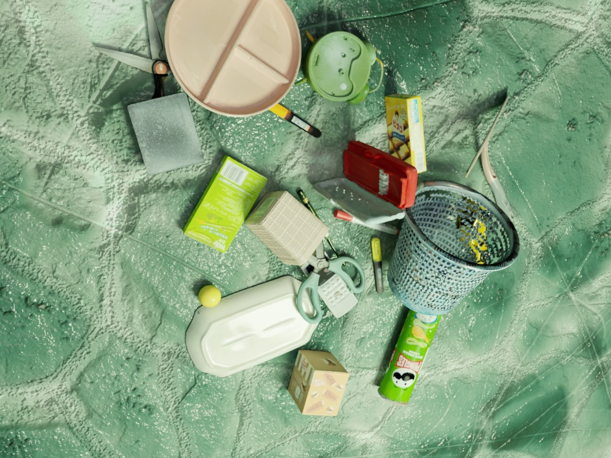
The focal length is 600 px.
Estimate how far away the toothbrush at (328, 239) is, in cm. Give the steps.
Edges: (297, 187), (338, 256)
Real size parallel to the image plane ≈ 15.4 cm
Size in pixels = √((338 − 297)² + (256 − 187)²) = 80 px
Distance from the camera = focal length × real size / size in pixels = 600 × 15.4 / 80 = 115.5 cm
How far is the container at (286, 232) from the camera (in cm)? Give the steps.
Edges: (259, 202), (314, 252)
Real size parallel to the image plane ≈ 13.3 cm
Size in pixels = √((314 − 259)² + (252 − 202)²) = 74 px
Distance from the camera = focal length × real size / size in pixels = 600 × 13.3 / 74 = 107.8 cm
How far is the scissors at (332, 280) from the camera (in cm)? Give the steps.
Edges: (310, 257), (356, 304)
Real size parallel to the image plane ≈ 12.8 cm
Size in pixels = √((356 − 310)² + (304 − 257)²) = 66 px
Distance from the camera = focal length × real size / size in pixels = 600 × 12.8 / 66 = 116.4 cm
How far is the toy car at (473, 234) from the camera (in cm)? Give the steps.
Edges: (469, 198), (473, 262)
Real size parallel to the image plane ≈ 13.2 cm
Size in pixels = √((473 − 469)² + (262 − 198)²) = 64 px
Distance from the camera = focal length × real size / size in pixels = 600 × 13.2 / 64 = 123.8 cm
